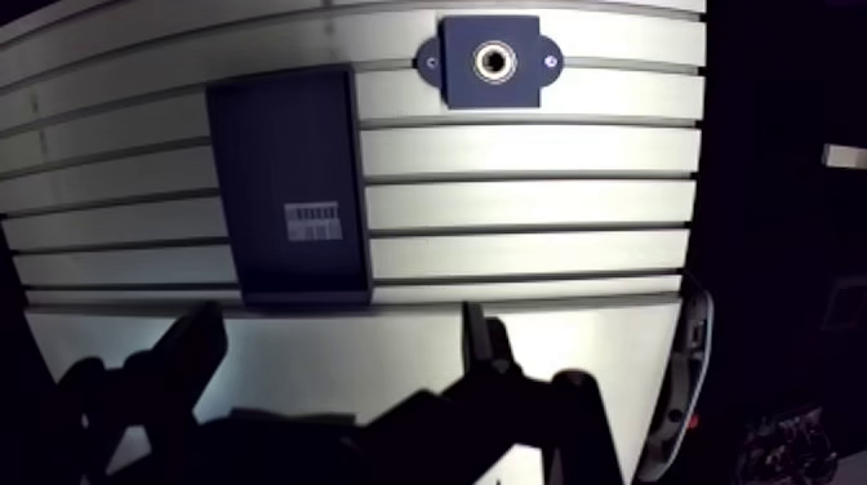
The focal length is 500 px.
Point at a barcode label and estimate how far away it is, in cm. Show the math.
Position in the image: (311, 218)
Endpoints: (312, 202), (314, 240)
Size in pixels = sqrt((314 - 312)^2 + (240 - 202)^2) = 38 px
Real size: about 3.5 cm
Distance from the camera = focal length * real size / size in pixels = 500 * 3.5 / 38 = 46.1 cm
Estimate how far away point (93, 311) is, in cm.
48.8
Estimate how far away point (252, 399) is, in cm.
52.6
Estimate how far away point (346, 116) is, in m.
0.40
